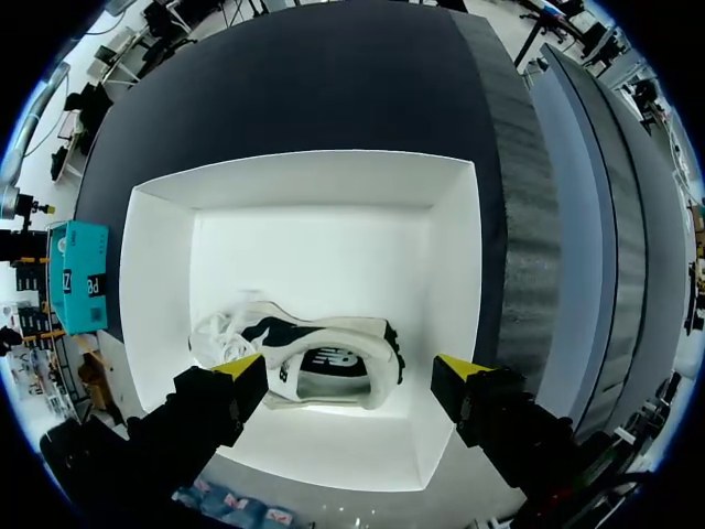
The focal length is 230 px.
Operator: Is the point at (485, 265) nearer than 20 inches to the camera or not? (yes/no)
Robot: yes
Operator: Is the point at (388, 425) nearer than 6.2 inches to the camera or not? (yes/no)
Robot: no
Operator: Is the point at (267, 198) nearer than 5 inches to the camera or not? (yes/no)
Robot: no
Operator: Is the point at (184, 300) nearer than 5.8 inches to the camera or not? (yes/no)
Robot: no
